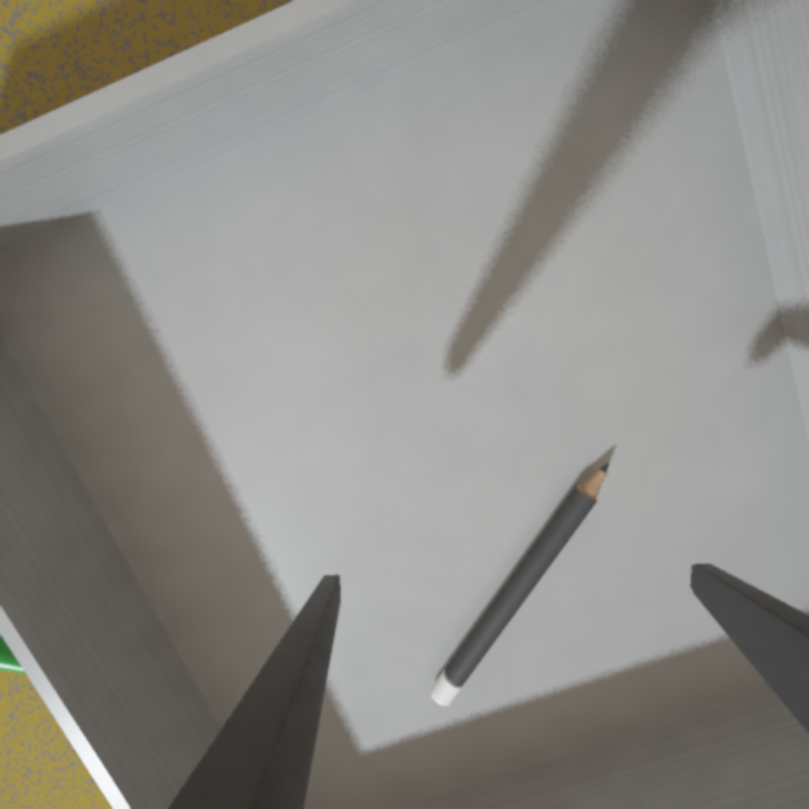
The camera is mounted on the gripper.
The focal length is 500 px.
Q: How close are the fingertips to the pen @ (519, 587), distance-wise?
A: Looks like 4.5 centimetres.
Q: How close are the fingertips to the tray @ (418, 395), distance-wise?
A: Looks like 6.3 centimetres.
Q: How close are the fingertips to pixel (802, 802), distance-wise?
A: Looks like 12.1 centimetres.
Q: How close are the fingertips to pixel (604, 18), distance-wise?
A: Looks like 15.1 centimetres.
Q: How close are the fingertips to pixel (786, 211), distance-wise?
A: Looks like 12.4 centimetres.
